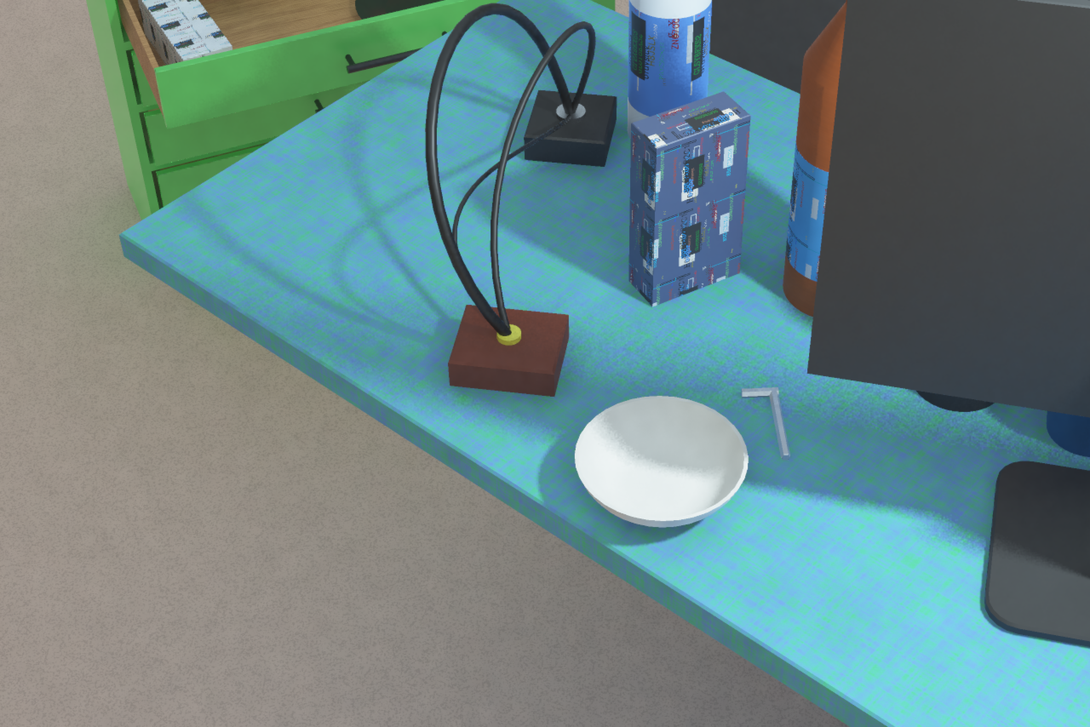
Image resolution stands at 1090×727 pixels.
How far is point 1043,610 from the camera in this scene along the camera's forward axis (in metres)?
1.30

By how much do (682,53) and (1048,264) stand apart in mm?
565

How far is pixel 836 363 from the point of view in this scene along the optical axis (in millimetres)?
1269

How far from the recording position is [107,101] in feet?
10.63

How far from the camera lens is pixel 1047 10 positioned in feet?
3.43

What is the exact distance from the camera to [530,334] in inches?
58.84

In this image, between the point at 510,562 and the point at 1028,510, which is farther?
the point at 510,562

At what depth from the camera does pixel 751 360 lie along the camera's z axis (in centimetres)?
150.9

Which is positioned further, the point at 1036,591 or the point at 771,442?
the point at 771,442

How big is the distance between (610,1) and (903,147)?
4.852 feet

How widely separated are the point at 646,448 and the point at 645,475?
2.8cm

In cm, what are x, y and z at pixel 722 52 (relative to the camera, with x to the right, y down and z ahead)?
(20.7, -36.3, 210.1)

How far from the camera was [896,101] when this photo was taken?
1112 mm

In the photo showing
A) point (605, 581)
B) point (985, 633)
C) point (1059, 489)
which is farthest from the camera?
point (605, 581)

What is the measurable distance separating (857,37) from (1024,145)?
0.12 meters

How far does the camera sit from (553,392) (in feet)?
4.84

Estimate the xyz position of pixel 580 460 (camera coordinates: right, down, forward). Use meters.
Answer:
(0.027, 0.075, 1.382)

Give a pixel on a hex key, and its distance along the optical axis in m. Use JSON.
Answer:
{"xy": [776, 413], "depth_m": 1.453}
